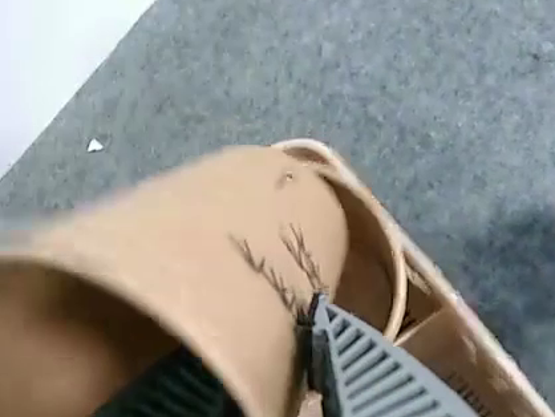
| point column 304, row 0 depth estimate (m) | 0.397 |
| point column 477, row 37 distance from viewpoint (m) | 0.352 |
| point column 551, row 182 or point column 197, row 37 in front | point column 551, row 182 |
